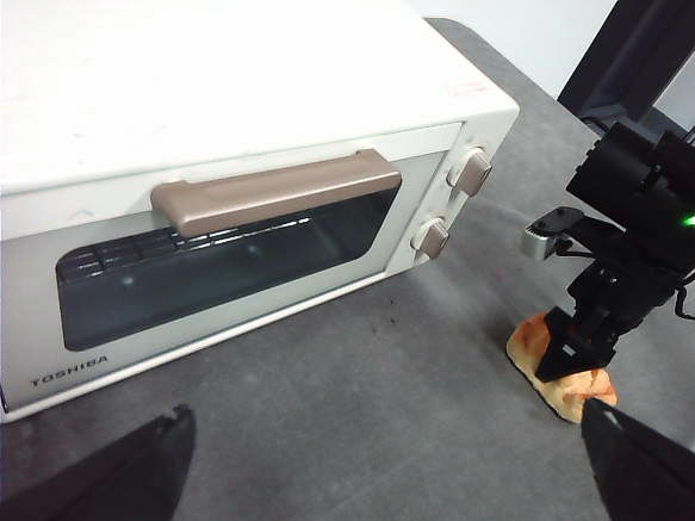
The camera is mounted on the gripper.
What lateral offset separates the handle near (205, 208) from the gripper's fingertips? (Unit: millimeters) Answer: Left: 83 millimeters
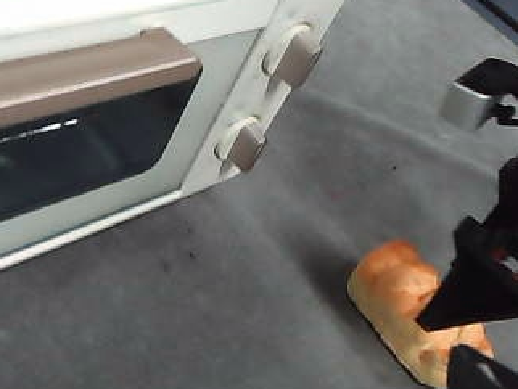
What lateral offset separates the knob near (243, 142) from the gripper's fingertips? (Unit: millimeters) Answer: Right: 34 millimeters
